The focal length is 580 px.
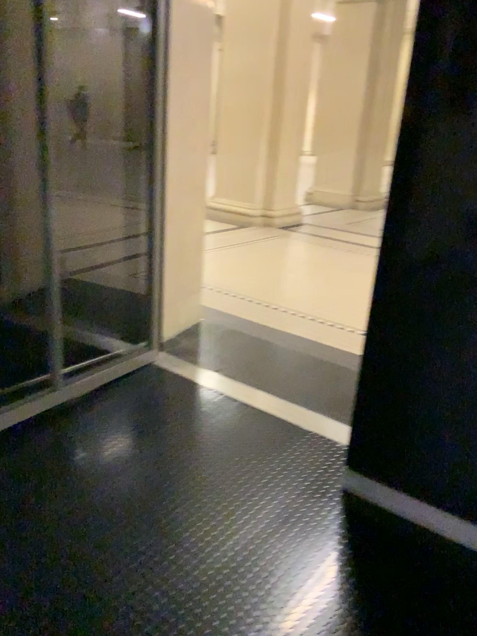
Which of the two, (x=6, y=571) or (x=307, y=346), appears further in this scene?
(x=307, y=346)

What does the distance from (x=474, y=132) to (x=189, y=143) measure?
1.96m

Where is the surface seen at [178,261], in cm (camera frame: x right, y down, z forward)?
(-36, -34, 357)

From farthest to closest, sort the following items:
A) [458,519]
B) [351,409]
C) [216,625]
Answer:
[351,409] → [458,519] → [216,625]

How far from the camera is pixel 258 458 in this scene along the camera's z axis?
2.48 m

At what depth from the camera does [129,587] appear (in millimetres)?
1829

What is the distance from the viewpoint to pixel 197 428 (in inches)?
106

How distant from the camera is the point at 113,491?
2.25 metres

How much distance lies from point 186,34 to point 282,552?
102 inches

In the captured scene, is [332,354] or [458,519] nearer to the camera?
[458,519]

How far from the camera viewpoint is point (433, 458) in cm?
203

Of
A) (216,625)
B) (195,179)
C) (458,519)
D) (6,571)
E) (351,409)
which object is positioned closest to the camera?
(216,625)

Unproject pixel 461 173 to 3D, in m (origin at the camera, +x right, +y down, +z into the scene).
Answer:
(0.68, -0.44, 1.78)

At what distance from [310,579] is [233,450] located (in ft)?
2.46

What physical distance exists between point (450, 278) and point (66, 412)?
1853 mm

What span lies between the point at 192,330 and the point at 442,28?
2.47 meters

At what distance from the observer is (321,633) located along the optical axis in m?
1.69

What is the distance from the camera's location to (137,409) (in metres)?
2.82

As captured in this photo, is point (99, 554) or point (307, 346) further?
point (307, 346)

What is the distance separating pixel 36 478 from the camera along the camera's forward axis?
229cm

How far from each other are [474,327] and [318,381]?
1404mm

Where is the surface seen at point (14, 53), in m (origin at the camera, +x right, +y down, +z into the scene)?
(-0.87, -1.02, 2.27)

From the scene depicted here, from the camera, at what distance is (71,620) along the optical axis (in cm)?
170
